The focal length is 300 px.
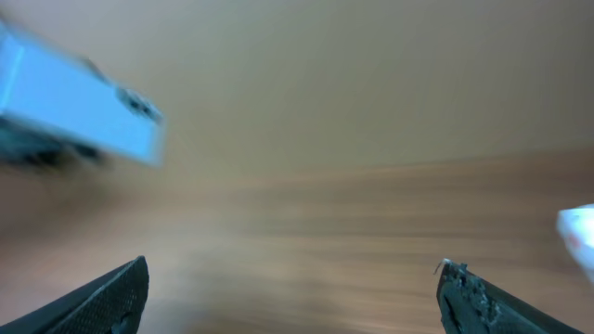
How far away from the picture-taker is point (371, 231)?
438 mm

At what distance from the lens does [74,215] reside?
0.782 metres

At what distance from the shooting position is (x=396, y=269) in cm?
35.9

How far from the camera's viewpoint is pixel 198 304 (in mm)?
379

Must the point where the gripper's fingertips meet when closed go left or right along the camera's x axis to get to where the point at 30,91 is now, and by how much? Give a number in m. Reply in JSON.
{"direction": "left", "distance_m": 0.211}

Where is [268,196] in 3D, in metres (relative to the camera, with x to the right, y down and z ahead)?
(-0.052, 0.062, 0.625)

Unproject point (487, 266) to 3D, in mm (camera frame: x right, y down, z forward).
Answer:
(215, 112, 332)

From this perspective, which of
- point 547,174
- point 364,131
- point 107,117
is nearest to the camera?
point 107,117

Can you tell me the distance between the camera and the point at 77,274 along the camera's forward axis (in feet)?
1.677

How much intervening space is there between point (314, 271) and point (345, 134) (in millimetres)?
326

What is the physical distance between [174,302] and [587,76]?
692 mm

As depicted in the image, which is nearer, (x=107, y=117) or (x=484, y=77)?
(x=107, y=117)

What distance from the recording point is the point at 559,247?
0.334 meters

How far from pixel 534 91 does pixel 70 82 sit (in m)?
0.639

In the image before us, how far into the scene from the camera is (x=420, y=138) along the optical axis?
58.4cm

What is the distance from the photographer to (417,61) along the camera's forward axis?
529mm

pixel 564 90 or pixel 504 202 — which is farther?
pixel 564 90

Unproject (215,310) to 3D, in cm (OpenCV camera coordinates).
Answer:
(-9.5, 17.5, 36.4)

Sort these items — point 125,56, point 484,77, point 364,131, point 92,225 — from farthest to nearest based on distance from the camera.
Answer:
point 125,56
point 92,225
point 364,131
point 484,77

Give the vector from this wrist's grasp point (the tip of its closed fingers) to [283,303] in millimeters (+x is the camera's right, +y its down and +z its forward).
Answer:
(-12, 126, 255)

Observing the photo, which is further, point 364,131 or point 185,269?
point 364,131

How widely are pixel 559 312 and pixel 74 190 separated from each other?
117.9cm

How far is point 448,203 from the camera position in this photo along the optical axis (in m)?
0.456

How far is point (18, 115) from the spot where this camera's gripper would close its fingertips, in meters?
0.263

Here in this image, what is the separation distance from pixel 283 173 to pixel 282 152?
0.166 feet

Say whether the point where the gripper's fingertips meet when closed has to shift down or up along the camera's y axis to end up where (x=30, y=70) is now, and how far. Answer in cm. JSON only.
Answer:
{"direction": "up", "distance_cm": 11.2}

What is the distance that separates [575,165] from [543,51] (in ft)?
0.613
